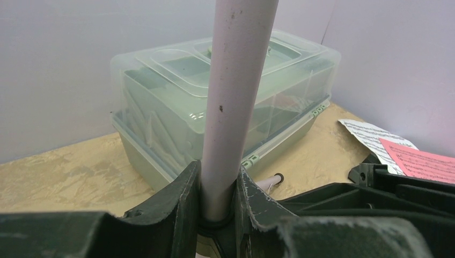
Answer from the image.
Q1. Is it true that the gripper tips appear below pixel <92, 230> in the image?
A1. no

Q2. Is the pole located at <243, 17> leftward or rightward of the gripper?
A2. right

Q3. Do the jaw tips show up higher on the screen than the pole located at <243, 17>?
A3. no

